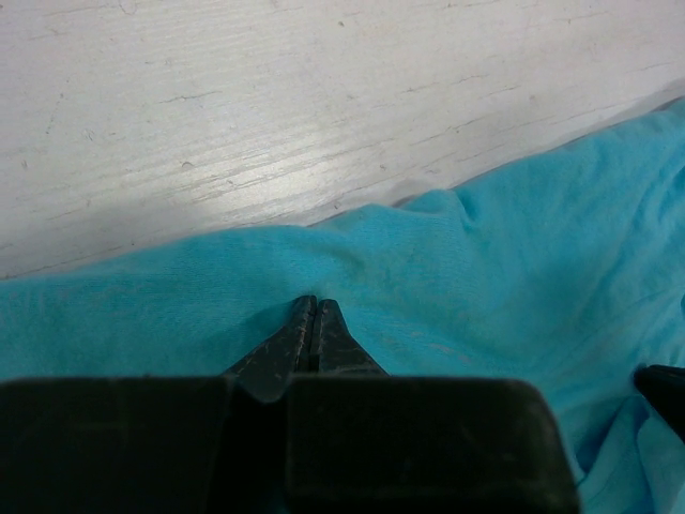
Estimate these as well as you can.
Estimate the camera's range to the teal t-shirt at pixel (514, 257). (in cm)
Around 18.1cm

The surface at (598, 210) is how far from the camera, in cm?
Around 19.5cm

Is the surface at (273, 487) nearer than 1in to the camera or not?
No

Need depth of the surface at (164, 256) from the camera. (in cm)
Around 13.1cm

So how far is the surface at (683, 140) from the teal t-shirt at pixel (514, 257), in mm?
Around 117mm

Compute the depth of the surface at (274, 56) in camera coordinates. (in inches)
Around 5.8in

